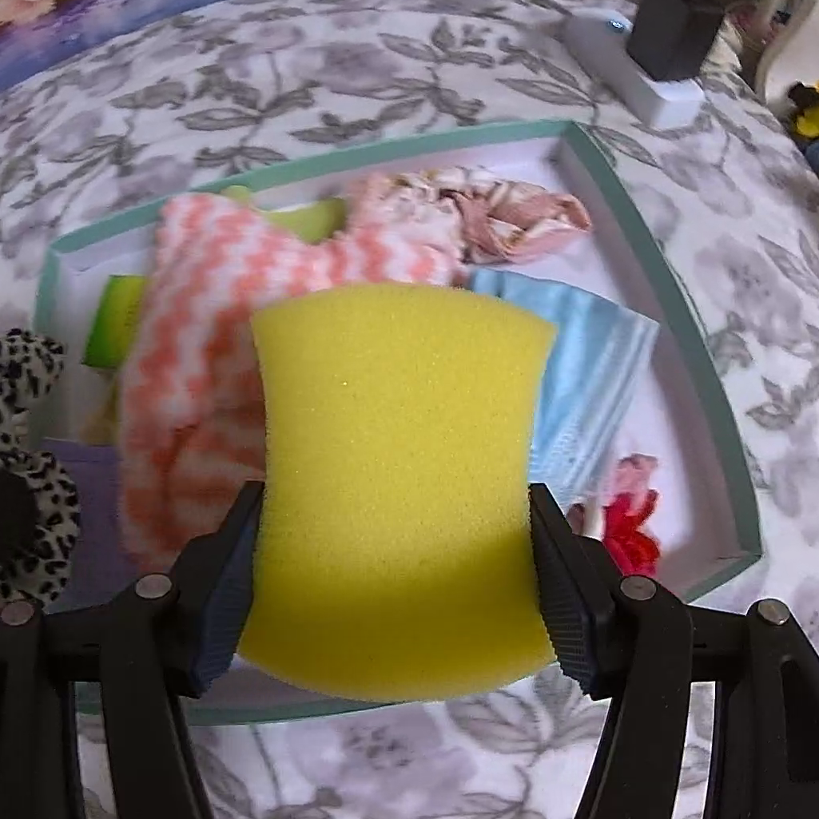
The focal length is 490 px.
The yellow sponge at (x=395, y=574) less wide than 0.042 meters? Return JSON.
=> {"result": false}
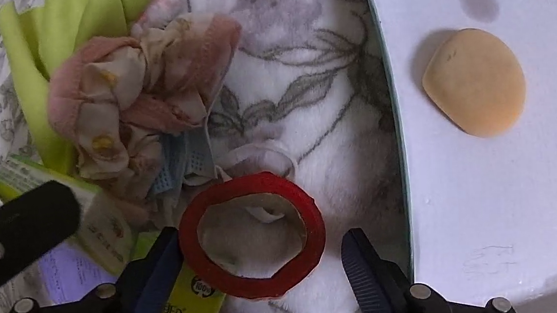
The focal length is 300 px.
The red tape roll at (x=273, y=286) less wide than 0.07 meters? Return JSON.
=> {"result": true}
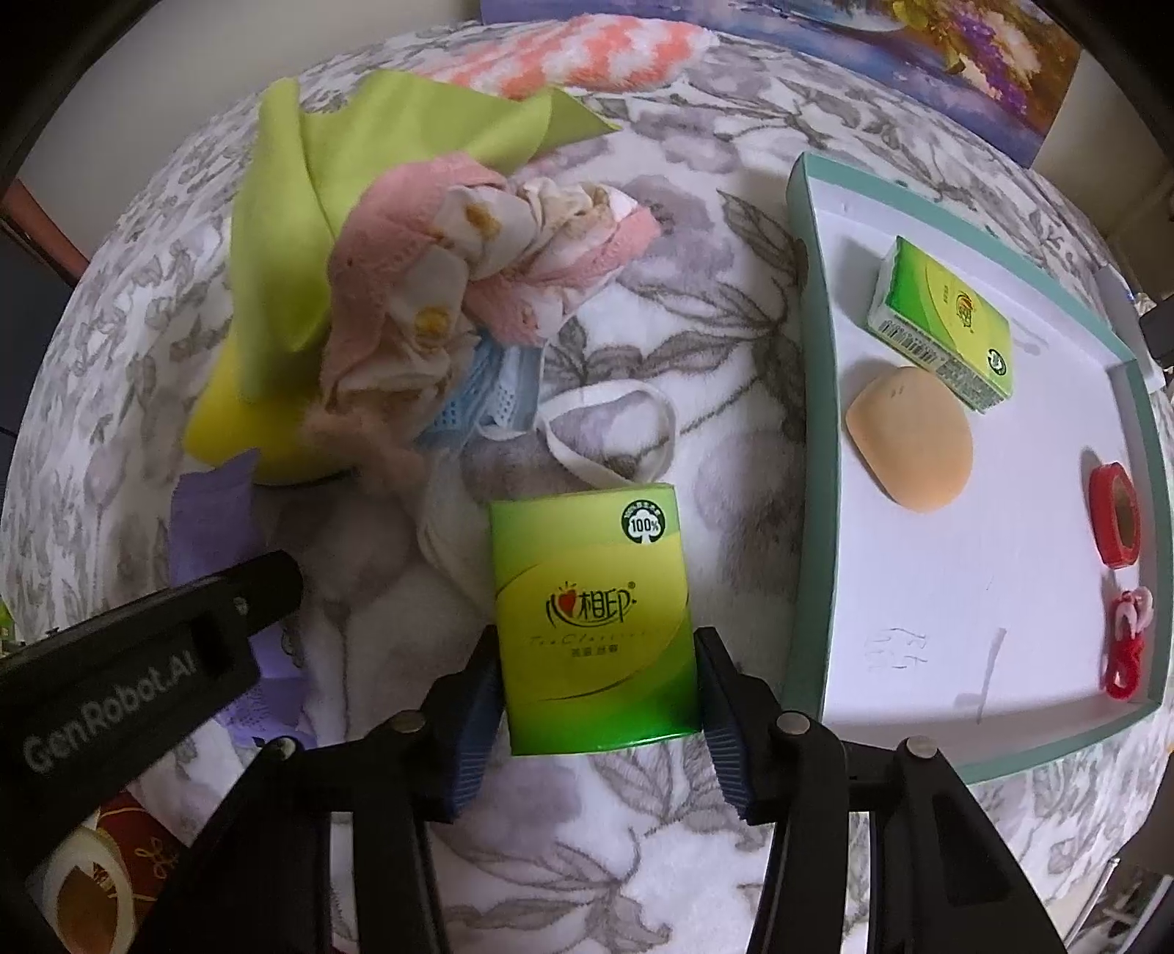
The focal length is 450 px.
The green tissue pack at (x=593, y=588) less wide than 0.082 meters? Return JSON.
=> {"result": true}
